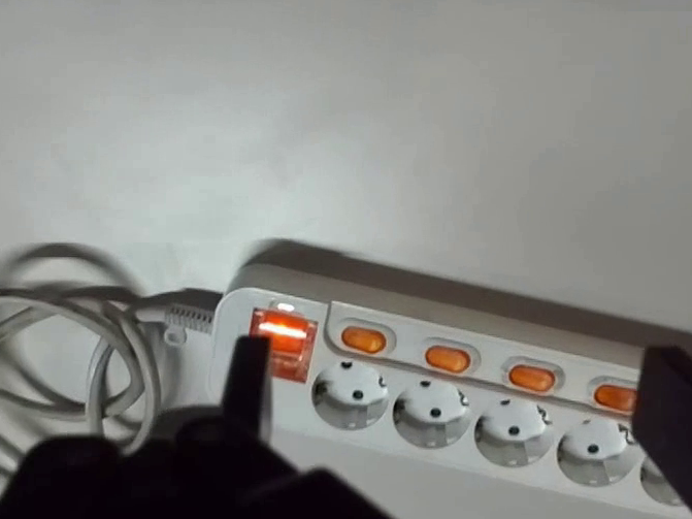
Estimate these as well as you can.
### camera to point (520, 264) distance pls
0.390 metres

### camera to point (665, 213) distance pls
0.376 metres

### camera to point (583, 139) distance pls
0.367 metres

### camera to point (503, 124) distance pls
0.368 metres

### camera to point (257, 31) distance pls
0.361 metres

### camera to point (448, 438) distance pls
0.390 metres

